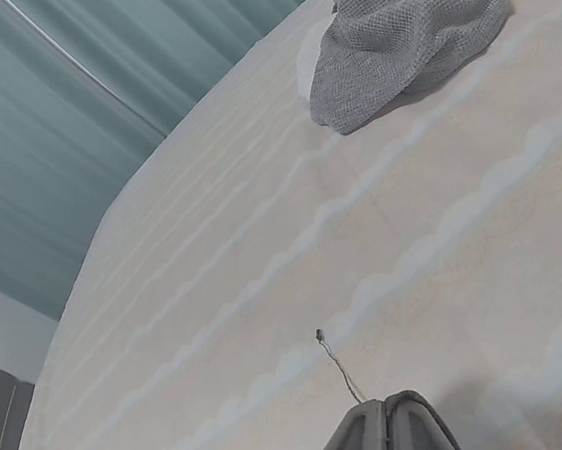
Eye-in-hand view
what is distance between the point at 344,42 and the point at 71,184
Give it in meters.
1.819 metres
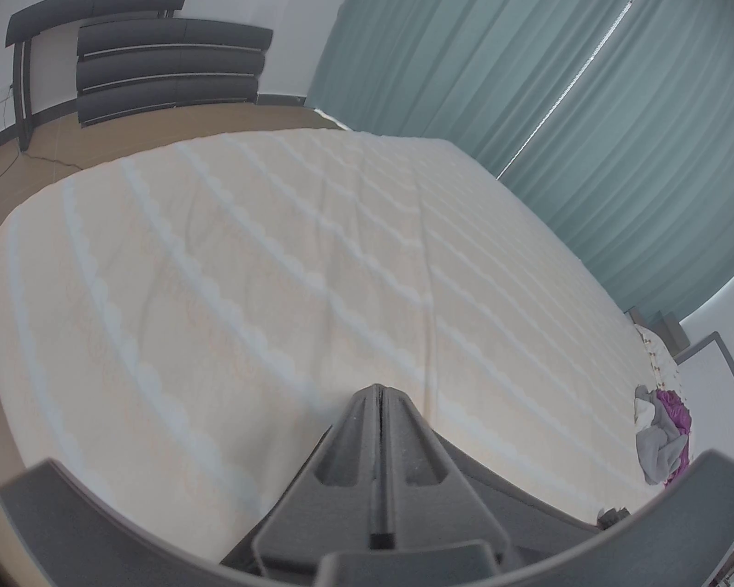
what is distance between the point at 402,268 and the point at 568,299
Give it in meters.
0.543 metres
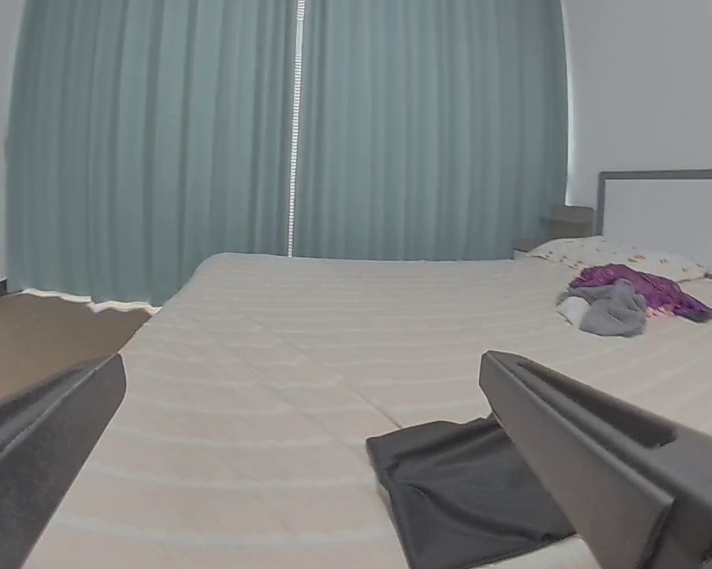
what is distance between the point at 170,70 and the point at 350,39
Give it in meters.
0.966 metres
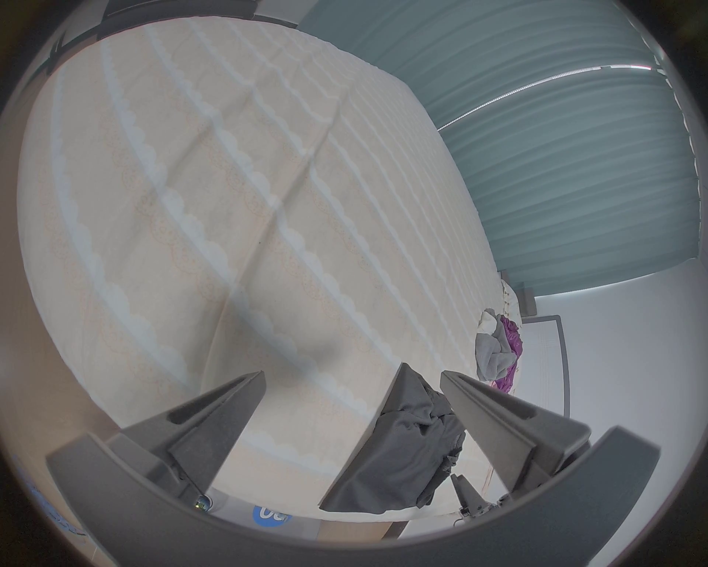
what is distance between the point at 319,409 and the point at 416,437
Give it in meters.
0.175 metres
